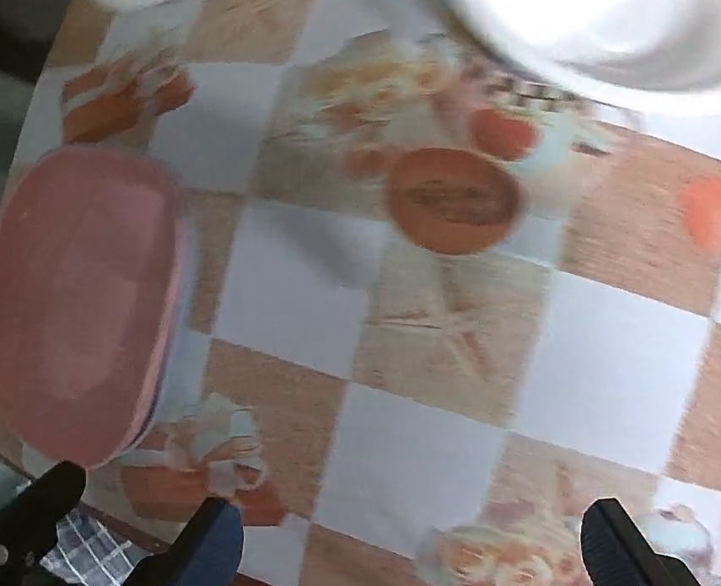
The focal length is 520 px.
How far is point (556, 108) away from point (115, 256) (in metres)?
0.221

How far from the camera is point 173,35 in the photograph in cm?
26.0

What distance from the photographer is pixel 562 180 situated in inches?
7.60

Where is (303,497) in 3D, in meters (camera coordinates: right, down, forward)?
(-0.028, 0.096, 0.233)

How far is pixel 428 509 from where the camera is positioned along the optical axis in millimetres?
212

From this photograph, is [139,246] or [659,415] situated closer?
[659,415]

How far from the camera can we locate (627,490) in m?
0.183

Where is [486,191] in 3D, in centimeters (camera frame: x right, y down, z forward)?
(5.0, -4.2, 20.4)

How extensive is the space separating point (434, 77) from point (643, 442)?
0.175 m

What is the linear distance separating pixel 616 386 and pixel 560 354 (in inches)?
1.04

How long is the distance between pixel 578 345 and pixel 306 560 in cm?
16.5

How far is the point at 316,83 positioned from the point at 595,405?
18.6cm

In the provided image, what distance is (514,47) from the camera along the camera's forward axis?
19.5 cm

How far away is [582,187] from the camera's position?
0.625 feet

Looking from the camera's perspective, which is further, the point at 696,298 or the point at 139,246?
the point at 139,246

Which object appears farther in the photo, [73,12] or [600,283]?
[73,12]

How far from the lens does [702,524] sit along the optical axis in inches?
6.68

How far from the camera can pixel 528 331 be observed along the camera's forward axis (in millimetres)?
199

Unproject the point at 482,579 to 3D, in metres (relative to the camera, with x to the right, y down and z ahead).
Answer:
(0.054, 0.127, 0.203)

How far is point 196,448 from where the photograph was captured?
0.255m

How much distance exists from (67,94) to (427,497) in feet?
1.077
